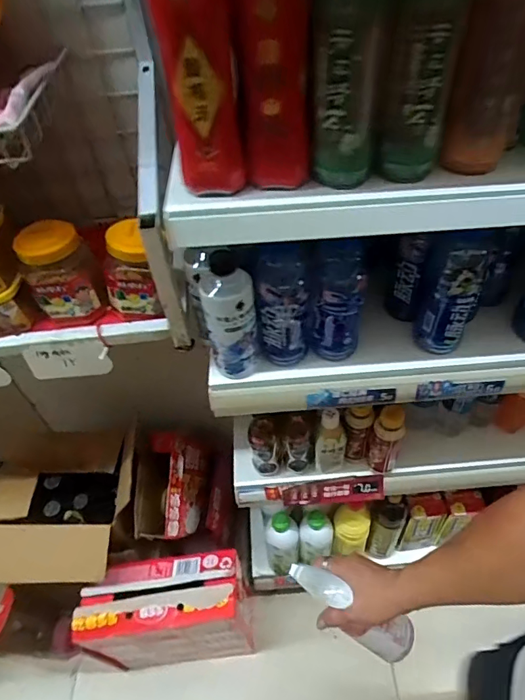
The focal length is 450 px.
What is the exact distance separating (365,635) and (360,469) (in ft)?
1.070

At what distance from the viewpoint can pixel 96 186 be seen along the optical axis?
760mm

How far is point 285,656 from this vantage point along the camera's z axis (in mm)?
1111

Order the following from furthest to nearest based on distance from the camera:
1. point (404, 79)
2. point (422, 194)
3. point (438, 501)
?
point (438, 501), point (422, 194), point (404, 79)

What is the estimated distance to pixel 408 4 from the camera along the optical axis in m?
0.325

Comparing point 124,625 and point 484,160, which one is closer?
point 484,160

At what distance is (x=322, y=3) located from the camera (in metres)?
0.325

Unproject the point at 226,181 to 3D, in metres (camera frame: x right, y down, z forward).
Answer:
(-0.034, -0.164, 0.446)

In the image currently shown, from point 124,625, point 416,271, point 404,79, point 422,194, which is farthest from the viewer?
point 124,625

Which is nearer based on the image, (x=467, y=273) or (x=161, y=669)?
(x=467, y=273)

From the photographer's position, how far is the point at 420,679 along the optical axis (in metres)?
1.050

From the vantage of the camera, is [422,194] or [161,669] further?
[161,669]

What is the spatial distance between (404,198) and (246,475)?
622 millimetres

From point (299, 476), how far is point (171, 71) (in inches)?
27.58

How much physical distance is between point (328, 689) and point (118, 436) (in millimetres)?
793

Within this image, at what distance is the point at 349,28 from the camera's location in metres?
0.339

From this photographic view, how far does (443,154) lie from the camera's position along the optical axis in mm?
452

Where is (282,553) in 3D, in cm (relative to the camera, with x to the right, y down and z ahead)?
(4.6, 46.6, 102.4)

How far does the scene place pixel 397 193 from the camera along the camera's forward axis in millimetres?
441

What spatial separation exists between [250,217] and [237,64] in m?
0.126

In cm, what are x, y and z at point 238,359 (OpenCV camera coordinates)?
(-3.2, 1.3, 61.5)

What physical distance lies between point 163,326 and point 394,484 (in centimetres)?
55.3

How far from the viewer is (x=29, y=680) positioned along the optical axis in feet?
3.713
